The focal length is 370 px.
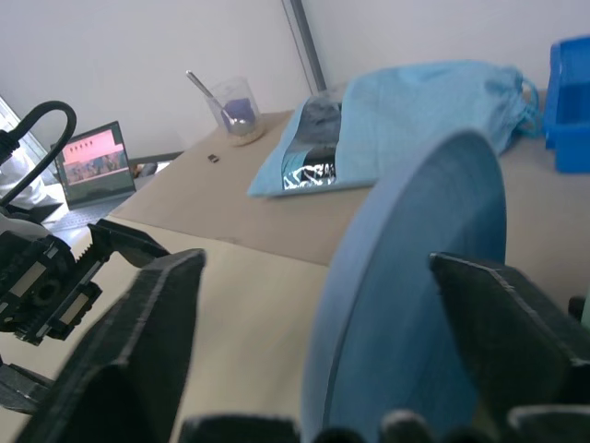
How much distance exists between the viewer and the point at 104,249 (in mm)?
229

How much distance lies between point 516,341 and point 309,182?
423mm

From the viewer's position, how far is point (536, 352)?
0.208 ft

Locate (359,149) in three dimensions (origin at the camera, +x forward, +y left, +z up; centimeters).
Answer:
(46.7, -8.9, 9.4)

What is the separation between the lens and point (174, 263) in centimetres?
8.4

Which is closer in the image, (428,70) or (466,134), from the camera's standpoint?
(466,134)

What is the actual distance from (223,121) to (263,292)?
45.2 cm

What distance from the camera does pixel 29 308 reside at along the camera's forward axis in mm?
197

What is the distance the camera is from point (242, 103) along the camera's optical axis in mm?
712

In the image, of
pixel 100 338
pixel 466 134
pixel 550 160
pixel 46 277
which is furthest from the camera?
pixel 550 160

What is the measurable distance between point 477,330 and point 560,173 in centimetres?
38.4

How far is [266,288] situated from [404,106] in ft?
0.990

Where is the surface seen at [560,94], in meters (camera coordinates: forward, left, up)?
(0.398, -0.300, 0.142)

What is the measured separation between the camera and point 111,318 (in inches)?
2.55

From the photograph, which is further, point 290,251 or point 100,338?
point 290,251

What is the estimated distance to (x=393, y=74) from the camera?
0.551m

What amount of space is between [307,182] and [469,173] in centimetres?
33.7

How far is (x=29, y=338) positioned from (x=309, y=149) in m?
0.395

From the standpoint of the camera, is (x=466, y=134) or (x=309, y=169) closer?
(x=466, y=134)

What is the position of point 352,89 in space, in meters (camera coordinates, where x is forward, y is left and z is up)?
(0.547, -0.094, 0.201)

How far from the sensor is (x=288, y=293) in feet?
1.236

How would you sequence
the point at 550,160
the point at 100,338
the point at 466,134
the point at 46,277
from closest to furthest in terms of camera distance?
1. the point at 100,338
2. the point at 466,134
3. the point at 46,277
4. the point at 550,160

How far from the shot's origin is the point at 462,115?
1.368 feet
